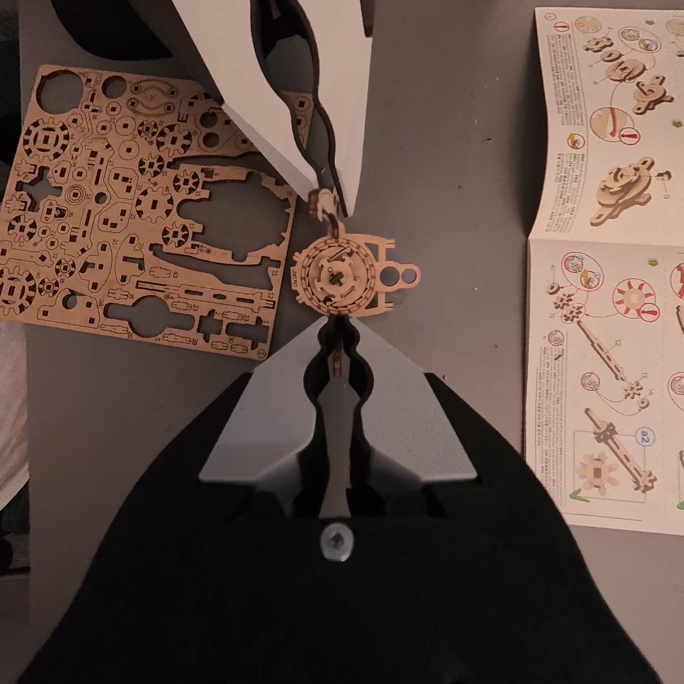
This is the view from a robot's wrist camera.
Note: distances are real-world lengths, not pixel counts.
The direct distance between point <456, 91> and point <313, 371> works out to 197mm.
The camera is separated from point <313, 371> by 98mm.
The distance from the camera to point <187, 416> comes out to 164mm.
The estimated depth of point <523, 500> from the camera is 60mm.
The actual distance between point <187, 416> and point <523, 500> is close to 164mm.
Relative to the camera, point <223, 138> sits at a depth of 175mm.
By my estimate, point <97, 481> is 163mm from the camera.
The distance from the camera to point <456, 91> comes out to 175mm.
